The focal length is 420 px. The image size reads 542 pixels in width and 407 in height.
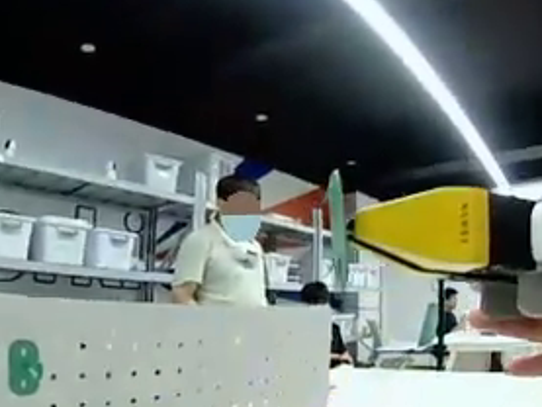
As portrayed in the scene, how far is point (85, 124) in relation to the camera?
296.9cm

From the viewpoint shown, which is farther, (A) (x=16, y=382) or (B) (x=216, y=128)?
(B) (x=216, y=128)

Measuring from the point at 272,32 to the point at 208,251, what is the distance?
1.500 m

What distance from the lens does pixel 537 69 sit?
2.721m

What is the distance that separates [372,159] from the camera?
4616 mm

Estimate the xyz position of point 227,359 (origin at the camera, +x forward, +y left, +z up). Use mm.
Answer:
(412, 43, -163)

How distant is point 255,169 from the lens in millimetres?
4537

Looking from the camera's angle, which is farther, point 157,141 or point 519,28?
point 157,141

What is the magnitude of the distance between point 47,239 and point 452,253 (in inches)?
90.11

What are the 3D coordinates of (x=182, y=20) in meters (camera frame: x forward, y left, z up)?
(2.276, 0.502, 1.107)

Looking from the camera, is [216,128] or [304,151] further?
[304,151]

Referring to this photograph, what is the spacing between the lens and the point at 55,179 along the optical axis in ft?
7.450

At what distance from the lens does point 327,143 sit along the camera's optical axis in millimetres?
4157

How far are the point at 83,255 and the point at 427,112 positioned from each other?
123.29 inches

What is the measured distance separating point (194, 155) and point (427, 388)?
293.6 cm

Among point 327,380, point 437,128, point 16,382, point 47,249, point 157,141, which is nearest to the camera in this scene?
point 16,382

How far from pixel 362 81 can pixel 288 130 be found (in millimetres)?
951

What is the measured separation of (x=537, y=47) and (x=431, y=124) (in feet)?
4.837

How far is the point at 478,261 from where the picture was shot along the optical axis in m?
0.124

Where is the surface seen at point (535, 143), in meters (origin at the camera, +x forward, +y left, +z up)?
(4.040, -3.069, 0.721)

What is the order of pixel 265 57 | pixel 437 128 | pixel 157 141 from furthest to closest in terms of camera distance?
1. pixel 437 128
2. pixel 157 141
3. pixel 265 57

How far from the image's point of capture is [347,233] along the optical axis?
0.484 ft

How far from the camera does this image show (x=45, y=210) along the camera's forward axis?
8.589 ft
